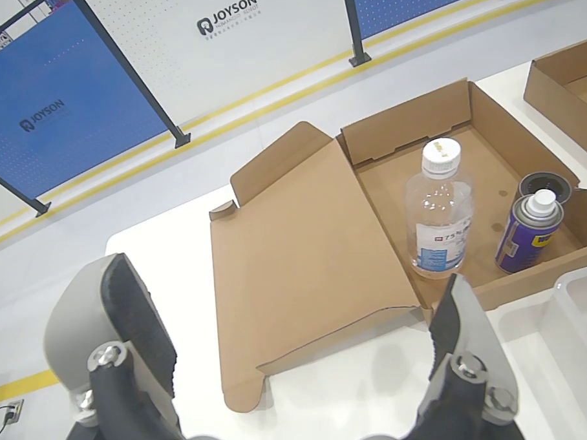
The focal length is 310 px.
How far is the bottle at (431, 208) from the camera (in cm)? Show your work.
Actual size ≈ 6.2 cm
Endpoints: (406, 210), (473, 206)
Apparent size = √((473 - 406)² + (210 - 206)²) = 67 px
Distance from the camera = focal length × actual size / apparent size = 310 × 6.2 / 67 = 28.7 cm
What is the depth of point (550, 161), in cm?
35.5
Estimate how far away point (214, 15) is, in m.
1.883
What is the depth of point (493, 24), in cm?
190.1
